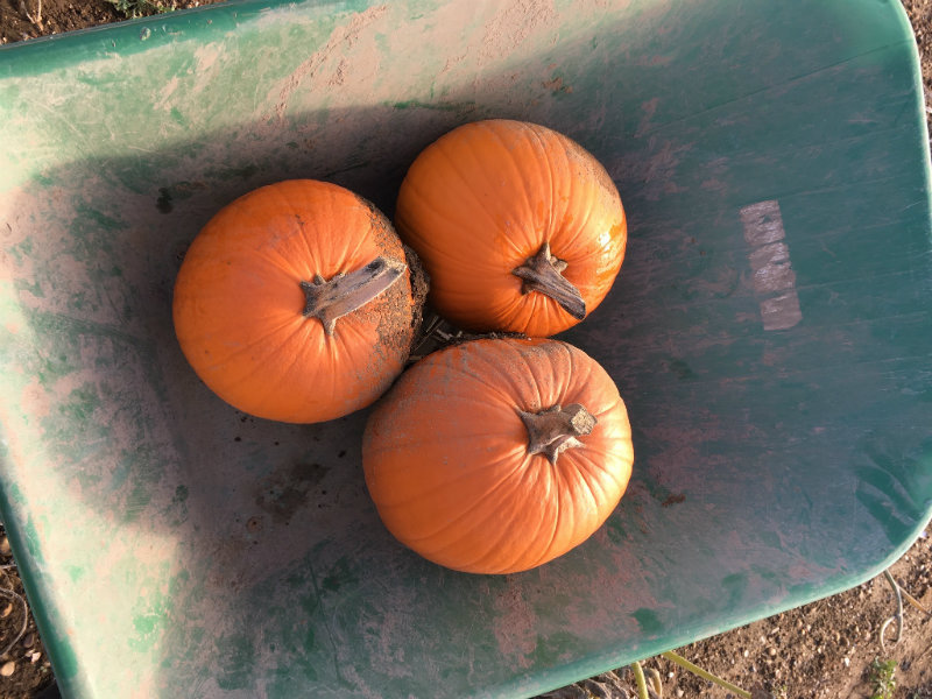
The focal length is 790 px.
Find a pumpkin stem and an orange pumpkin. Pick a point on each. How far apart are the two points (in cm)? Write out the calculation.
Pumpkin stem: at (348, 290), depth ≈ 62.9 cm
Orange pumpkin: at (498, 453), depth ≈ 66.3 cm
Difference across the image ≈ 18.0 cm
Depth difference = 66.3 - 62.9 = 3.4 cm
Distance = √(difference across the image² + depth difference²) = √(18.0² + 3.4²) = 18.3 cm
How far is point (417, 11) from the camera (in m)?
0.642
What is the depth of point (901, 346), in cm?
74.5
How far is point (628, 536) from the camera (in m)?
0.775
